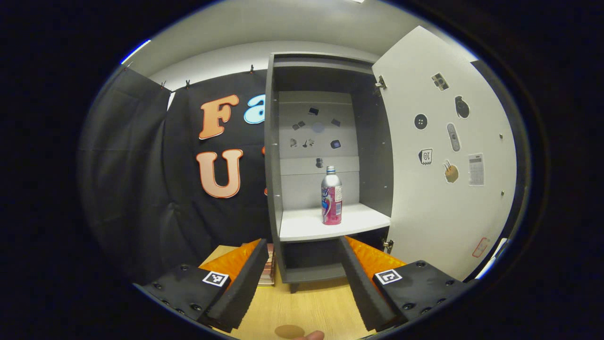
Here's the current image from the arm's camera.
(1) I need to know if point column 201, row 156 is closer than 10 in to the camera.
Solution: no
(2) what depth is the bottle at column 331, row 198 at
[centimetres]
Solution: 41.1 cm
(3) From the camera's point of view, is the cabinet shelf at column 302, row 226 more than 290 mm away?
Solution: yes
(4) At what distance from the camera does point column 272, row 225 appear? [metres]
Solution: 0.341 m
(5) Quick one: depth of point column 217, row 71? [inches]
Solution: 31.3 in
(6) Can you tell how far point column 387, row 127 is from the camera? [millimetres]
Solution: 403 mm
